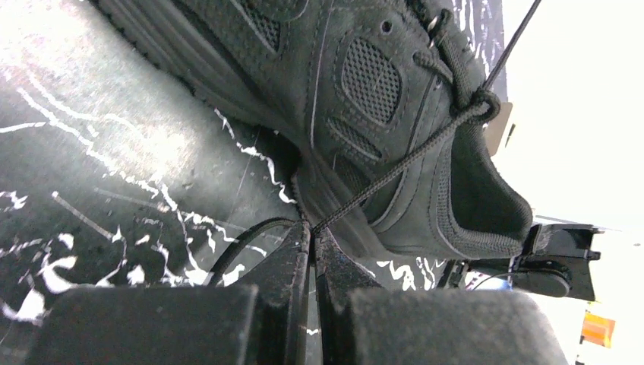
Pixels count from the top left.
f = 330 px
Looking at this photo, is point (108, 242) farther from the camera than point (279, 47)? Return a boolean.
True

distance point (239, 139) and point (170, 261)
I need it in m. Digits only.
0.065

Which is nearer in depth, point (78, 218) or point (170, 261)?
point (78, 218)

Give the depth of point (100, 211) relative to the camera. I need it in m. Digits only.
0.123

How far is it from point (108, 242) over to point (492, 254), in m? Digits only.
0.180

Compute the depth of point (239, 139) in camera coordinates. I need it in m. Digits only.
0.164

What distance separates point (492, 254) from the camera, in m? Digits only.
0.172

